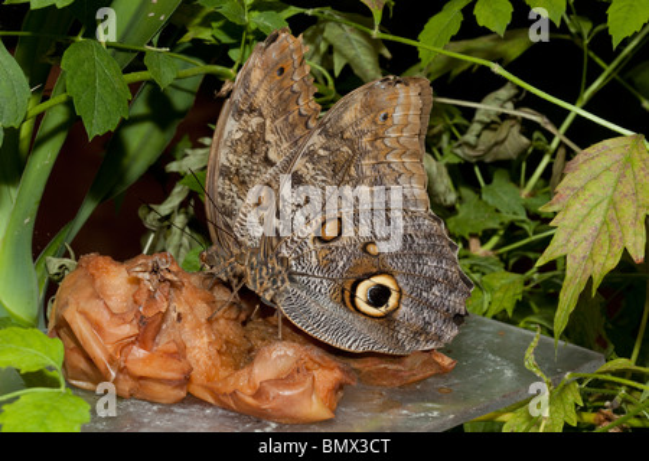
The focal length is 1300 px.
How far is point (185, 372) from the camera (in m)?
0.376
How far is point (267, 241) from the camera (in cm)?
41.5
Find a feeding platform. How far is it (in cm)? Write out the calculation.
Position in the image: (391, 406)
Edge pixels: (84, 428), (603, 359)
Apparent size = sqrt((603 - 84)**2 + (428 - 359)**2) = 524 px
Physical size ~ 16.0 cm
Distance = focal length * physical size / apparent size = 1300 * 16.0 / 524 = 39.7 cm
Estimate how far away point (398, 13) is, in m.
0.547
